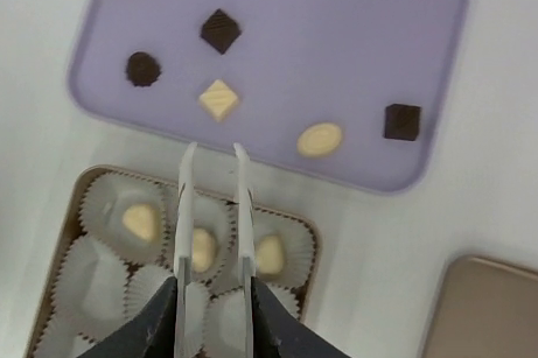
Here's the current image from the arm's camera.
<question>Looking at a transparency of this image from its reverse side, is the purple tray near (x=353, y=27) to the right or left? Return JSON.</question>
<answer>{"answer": "left"}</answer>
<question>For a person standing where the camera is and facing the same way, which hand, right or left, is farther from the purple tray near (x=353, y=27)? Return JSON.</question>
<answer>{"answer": "left"}</answer>
